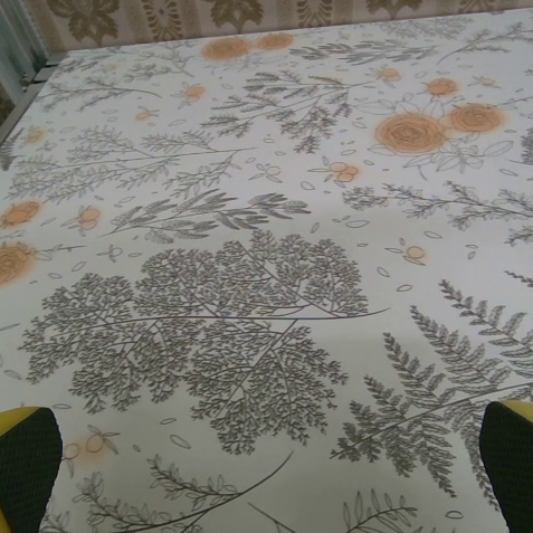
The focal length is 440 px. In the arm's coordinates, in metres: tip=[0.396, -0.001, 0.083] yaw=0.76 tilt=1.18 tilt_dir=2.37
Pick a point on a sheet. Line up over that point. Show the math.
Sheet: at (269, 259)
Where the gripper would land: (289, 502)
Gap right in the image ≈ -0.004 m
Gap up in the image ≈ 0.106 m
Image right, in the arm's axes = (cos(yaw), sin(yaw)) = (cos(0.76), sin(0.76)) = (0.725, 0.689)
Image up, in the arm's axes = (-sin(yaw), cos(yaw)) = (-0.689, 0.725)
Move = gap right × image right + gap up × image up = -0.004 × (0.725, 0.689) + 0.106 × (-0.689, 0.725) = (-0.076, 0.074) m
New position = tip + move = (0.396, -0.001) + (-0.076, 0.074) = (0.320, 0.073) m
Distance to move = √((-0.076)² + 0.074²) = 0.106 m
Lined up before the move (within 0.02 m)? 0.106 ≥ 0.02, so no
